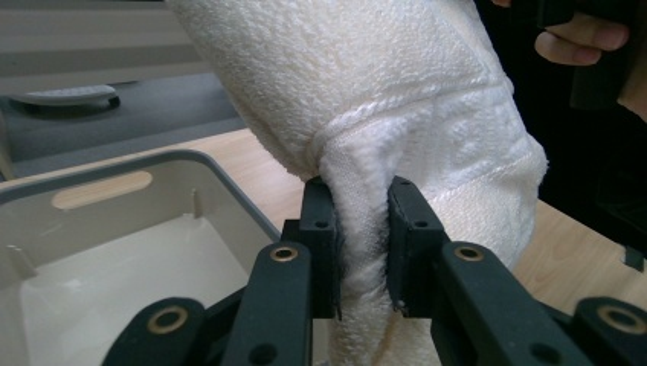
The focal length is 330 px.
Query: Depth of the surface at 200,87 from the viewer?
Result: 203.8 centimeters
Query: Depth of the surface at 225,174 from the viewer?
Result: 32.5 centimeters
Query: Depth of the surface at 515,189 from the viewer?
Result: 14.4 centimeters
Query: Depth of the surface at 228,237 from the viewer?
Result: 35.3 centimeters
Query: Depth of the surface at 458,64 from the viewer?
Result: 12.2 centimeters
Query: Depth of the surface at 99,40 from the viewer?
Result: 116.9 centimeters
